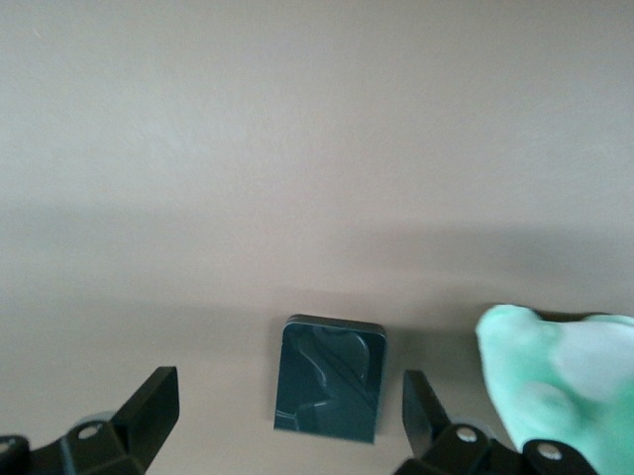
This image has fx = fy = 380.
please estimate depth for the point at column 63, row 17
Use a full sentence.
Relative to the camera, the point at column 63, row 17 sits at a depth of 254 mm.

Please determine how far apart the green plush toy at column 555, row 386 and the black phone at column 331, row 378 are. Use a full sentence.
distance from the green plush toy at column 555, row 386 to the black phone at column 331, row 378 is roughly 132 mm

Please tell me the depth of the point at column 611, row 400 as seen from the camera. Use a full sentence.
From where the picture was taken, the point at column 611, row 400 is about 203 mm away.

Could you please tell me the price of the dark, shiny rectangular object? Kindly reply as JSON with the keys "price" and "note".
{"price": null, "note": "The price can't be told from the photo."}

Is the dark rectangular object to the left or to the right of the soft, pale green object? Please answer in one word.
Left

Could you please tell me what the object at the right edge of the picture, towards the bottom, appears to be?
A mint green and white plush toy

